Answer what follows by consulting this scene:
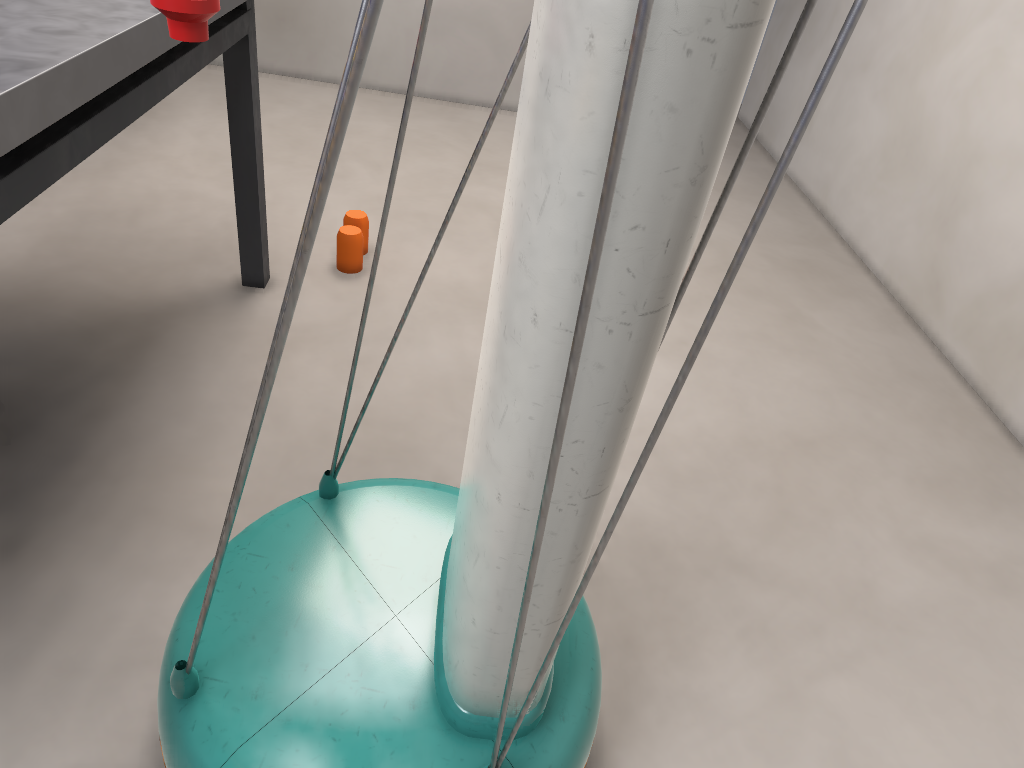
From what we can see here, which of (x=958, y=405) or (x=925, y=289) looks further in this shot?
(x=925, y=289)

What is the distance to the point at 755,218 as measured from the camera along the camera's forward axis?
0.391m

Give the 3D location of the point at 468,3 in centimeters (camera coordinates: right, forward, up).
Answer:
(-18.3, 299.2, 160.2)

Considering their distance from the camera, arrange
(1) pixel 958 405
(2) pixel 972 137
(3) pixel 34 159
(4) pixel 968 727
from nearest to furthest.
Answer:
(3) pixel 34 159
(4) pixel 968 727
(1) pixel 958 405
(2) pixel 972 137

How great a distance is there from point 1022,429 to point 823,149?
153.6 cm

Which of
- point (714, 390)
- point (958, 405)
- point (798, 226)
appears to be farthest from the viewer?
point (798, 226)

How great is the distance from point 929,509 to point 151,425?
1578 mm

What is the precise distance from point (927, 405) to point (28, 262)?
225.2 centimetres

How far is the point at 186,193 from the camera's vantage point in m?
2.114

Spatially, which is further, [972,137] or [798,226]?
[798,226]

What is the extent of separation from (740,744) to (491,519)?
0.685 metres

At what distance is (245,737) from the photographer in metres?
0.734

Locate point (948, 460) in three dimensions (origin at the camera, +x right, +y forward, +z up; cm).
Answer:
(101.0, 164.5, -17.7)

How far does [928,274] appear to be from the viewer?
84.61 inches

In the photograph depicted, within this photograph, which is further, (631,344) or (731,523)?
(731,523)

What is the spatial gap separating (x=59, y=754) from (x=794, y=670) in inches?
40.96

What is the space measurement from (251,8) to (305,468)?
0.923 meters

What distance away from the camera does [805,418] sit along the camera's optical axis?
5.543 ft

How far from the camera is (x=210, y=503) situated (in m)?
1.217

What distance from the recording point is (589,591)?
119.4cm

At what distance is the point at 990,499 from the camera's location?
1555 millimetres

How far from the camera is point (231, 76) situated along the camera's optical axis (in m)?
1.467

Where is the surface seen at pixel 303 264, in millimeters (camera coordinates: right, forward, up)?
(-122, 418, 70)
